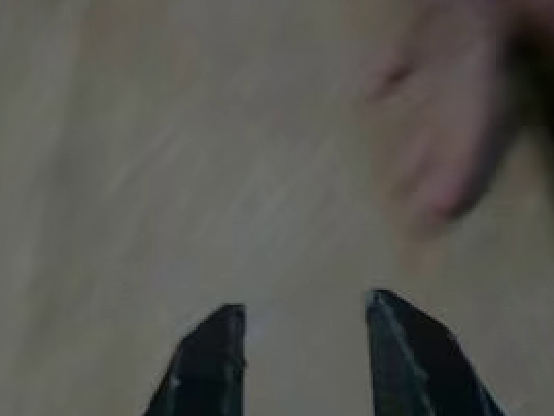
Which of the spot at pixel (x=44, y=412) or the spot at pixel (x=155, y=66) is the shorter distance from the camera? spot at pixel (x=44, y=412)
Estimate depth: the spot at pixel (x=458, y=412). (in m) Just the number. 0.080
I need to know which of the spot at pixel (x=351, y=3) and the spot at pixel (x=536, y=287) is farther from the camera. spot at pixel (x=351, y=3)
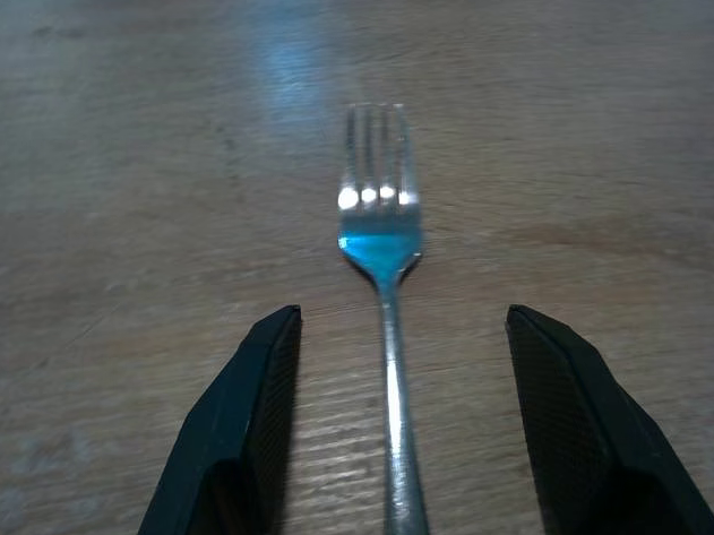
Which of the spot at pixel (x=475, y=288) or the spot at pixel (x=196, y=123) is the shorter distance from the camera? spot at pixel (x=475, y=288)
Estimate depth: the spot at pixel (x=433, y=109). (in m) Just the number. 0.158
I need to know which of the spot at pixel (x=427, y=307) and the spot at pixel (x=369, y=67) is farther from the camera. spot at pixel (x=369, y=67)
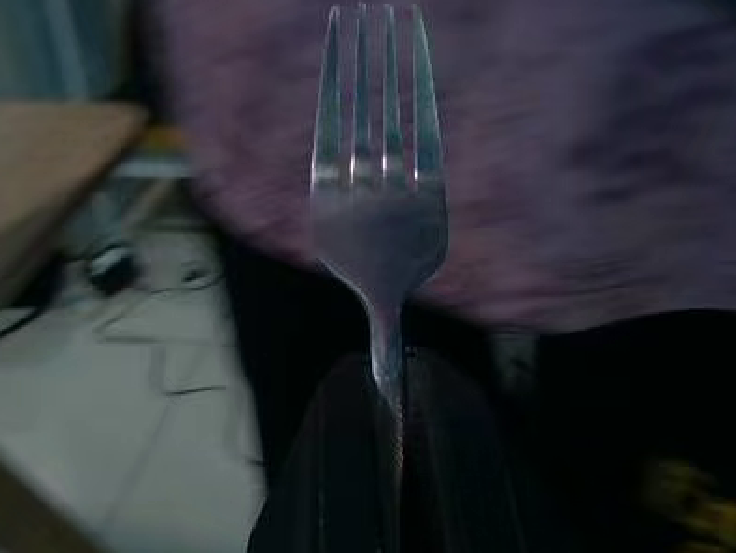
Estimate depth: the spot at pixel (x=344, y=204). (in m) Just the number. 0.122
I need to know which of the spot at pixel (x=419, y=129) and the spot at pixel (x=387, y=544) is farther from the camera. spot at pixel (x=419, y=129)
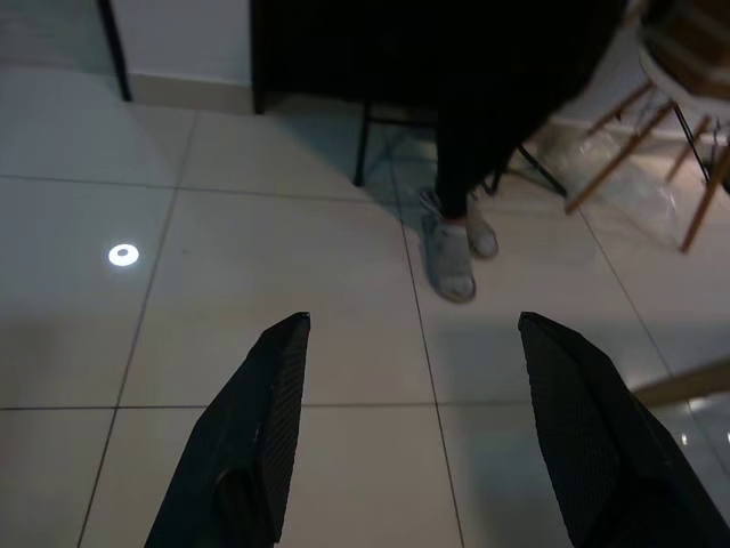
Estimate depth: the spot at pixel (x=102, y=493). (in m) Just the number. 0.683
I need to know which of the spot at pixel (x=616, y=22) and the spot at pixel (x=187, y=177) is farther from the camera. spot at pixel (x=187, y=177)
